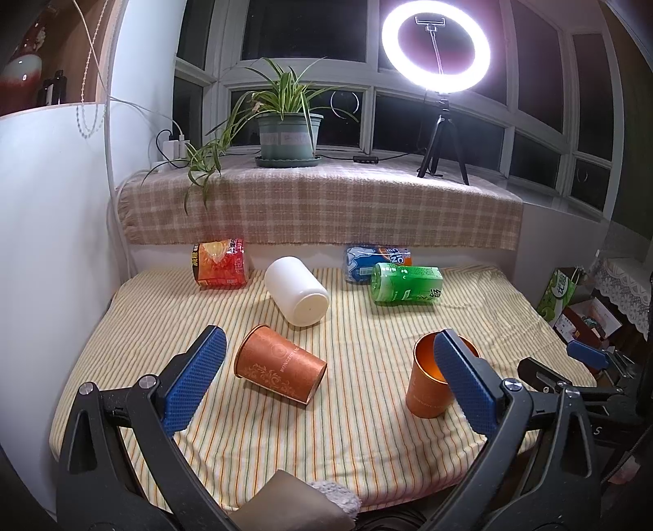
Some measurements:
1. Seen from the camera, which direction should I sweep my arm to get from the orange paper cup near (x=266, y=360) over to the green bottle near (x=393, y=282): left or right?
Right.
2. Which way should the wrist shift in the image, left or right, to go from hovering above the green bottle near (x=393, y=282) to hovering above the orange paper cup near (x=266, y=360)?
Left.
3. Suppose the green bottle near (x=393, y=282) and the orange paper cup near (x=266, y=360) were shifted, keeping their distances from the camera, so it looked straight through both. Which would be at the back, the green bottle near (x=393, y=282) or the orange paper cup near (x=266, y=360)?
The green bottle.
